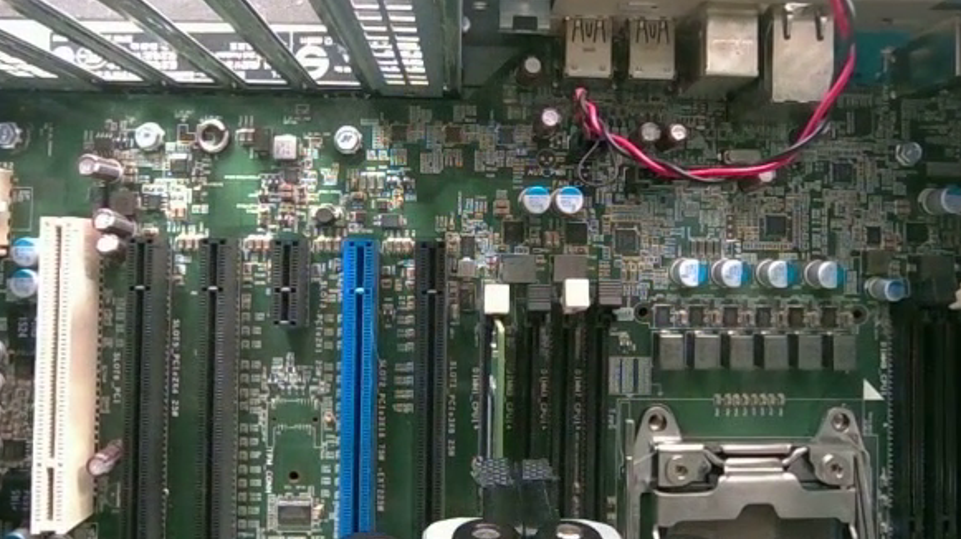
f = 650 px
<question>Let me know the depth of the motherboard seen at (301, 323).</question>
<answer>About 18.5 centimeters</answer>
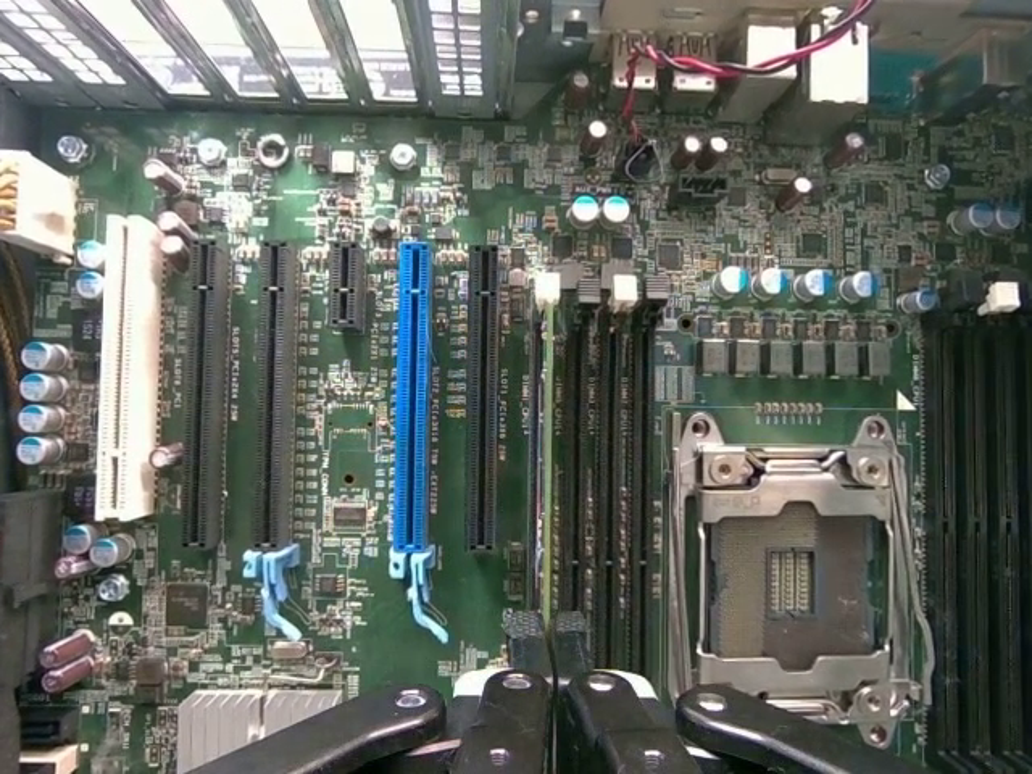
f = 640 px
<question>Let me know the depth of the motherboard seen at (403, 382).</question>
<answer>About 18.6 centimeters</answer>
